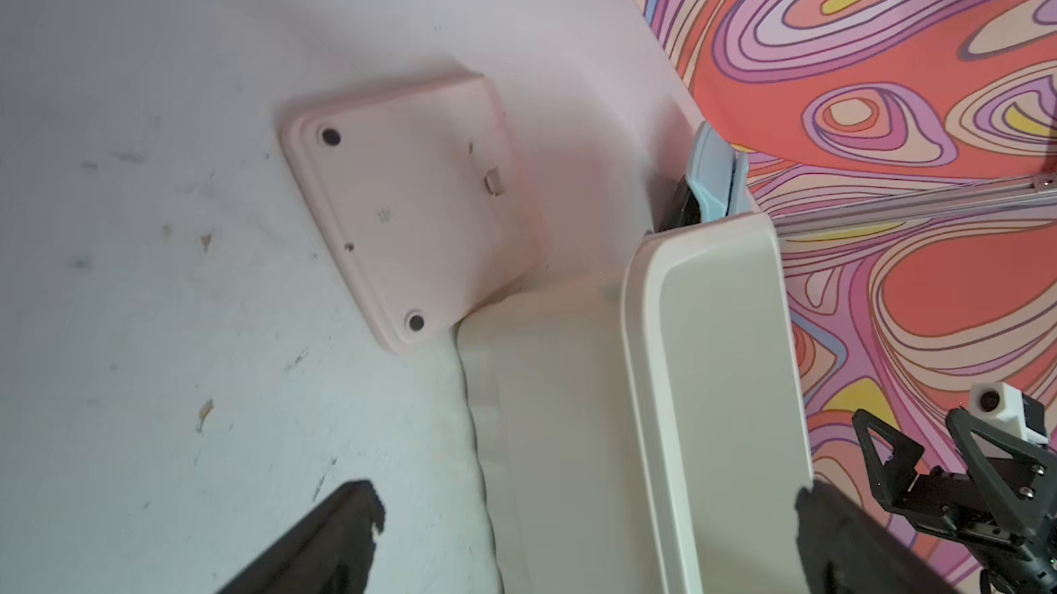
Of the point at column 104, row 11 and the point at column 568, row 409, the point at column 568, row 409 is higher.
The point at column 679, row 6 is 0.9 inches above the table.
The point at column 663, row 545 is 5.3 inches above the table.
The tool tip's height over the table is 6.3 inches.
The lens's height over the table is 8.8 inches.
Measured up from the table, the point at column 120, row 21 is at 0.0 inches.
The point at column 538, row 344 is 3.1 inches above the table.
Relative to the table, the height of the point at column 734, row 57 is 2.2 inches.
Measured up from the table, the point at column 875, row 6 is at 8.6 inches.
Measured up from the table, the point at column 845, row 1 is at 7.5 inches.
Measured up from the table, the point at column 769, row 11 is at 4.5 inches.
